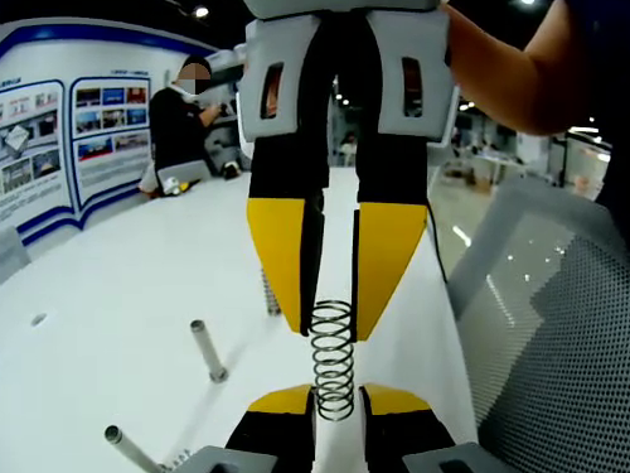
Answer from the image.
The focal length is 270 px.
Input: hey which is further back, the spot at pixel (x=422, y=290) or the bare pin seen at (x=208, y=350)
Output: spot at pixel (x=422, y=290)
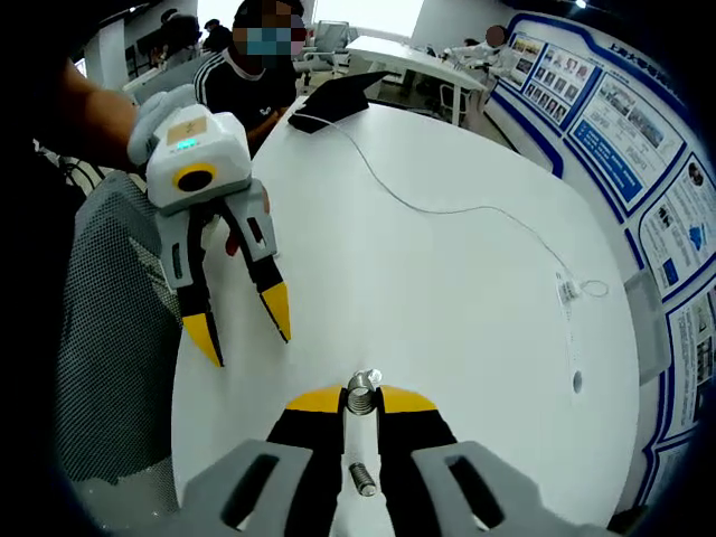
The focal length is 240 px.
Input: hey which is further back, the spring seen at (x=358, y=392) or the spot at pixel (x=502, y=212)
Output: spot at pixel (x=502, y=212)
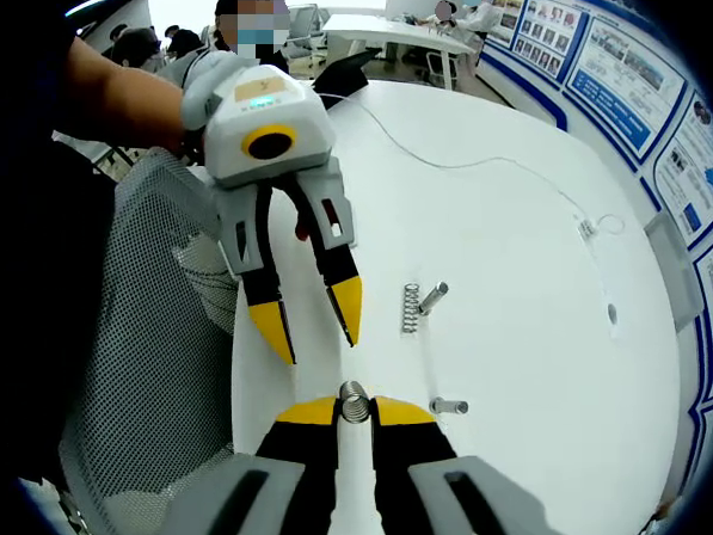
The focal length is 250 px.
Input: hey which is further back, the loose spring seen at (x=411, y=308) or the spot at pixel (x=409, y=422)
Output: loose spring seen at (x=411, y=308)
